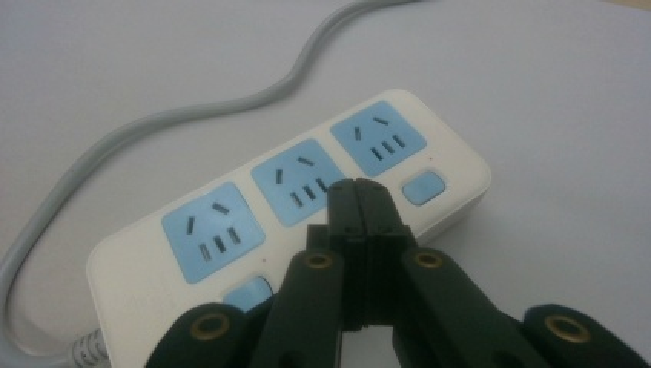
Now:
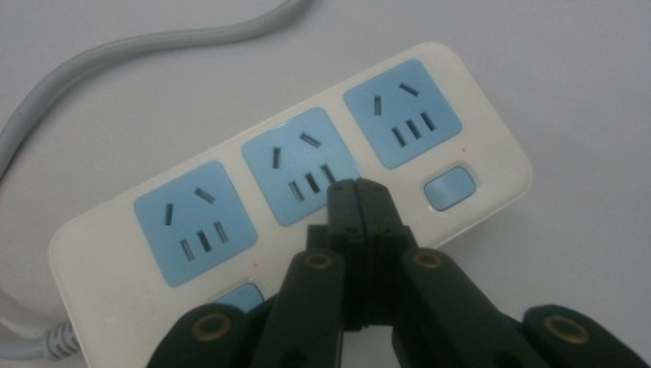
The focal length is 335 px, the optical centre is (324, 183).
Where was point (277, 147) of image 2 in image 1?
[279, 169]
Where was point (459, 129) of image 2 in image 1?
[425, 144]
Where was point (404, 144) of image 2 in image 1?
[381, 159]
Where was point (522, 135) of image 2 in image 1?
[486, 158]
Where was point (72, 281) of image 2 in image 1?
[105, 285]
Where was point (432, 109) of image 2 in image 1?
[401, 133]
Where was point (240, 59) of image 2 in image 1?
[249, 121]
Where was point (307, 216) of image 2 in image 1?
[307, 218]
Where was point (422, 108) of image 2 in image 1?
[393, 132]
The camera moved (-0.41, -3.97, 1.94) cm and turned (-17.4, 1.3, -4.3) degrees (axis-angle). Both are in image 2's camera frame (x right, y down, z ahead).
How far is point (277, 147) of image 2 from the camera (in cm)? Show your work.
Match in image 1: (279, 169)
Lens distortion: small
With the camera's turn undone = (279, 169) rotated by (17.4, -1.3, 4.3) degrees = (273, 58)
Parallax in y = 58 - 147 = -89 px
Pixels from centre = 58 - 183 = -125 px
Depth = (focal length * move down - pixels from centre * move ahead) / parallax = (335 * (-3.97) - (-125) * 1.94) / (-89) = (-1329.95 - (-242.5)) / (-89) = -1087.45 / (-89) = 12.2 cm
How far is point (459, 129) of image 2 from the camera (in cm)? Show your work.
Match in image 1: (425, 144)
Lens distortion: small
With the camera's turn undone = (425, 144) rotated by (17.4, -1.3, 4.3) degrees = (432, 43)
Parallax in y = 43 - 129 = -86 px
Pixels from centre = 43 - 183 = -140 px
Depth = (focal length * move down - pixels from centre * move ahead) / parallax = (335 * (-3.97) - (-140) * 1.94) / (-86) = (-1329.95 - (-271.6)) / (-86) = -1058.35 / (-86) = 12.3 cm
